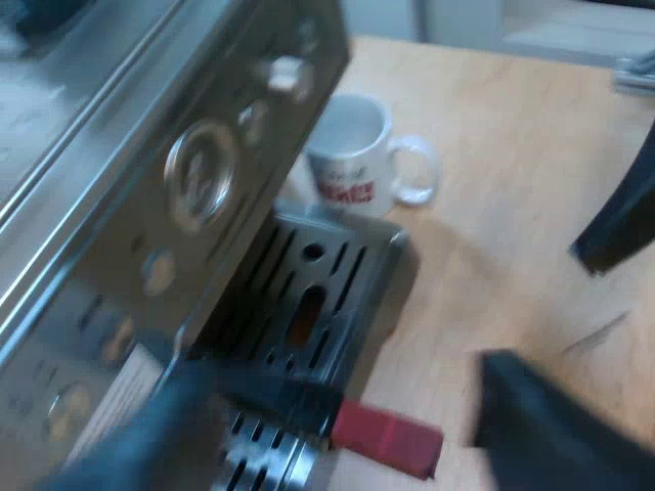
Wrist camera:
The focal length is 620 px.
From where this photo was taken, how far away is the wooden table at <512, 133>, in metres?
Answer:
0.619
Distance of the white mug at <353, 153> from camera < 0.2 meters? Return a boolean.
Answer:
false
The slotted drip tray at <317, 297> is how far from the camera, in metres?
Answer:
0.482
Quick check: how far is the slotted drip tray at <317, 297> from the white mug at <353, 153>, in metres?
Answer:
0.123
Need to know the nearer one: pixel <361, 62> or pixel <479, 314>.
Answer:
pixel <479, 314>
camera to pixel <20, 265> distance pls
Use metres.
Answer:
0.184
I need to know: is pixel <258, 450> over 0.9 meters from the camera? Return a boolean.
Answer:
false
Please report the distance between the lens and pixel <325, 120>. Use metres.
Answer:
0.562
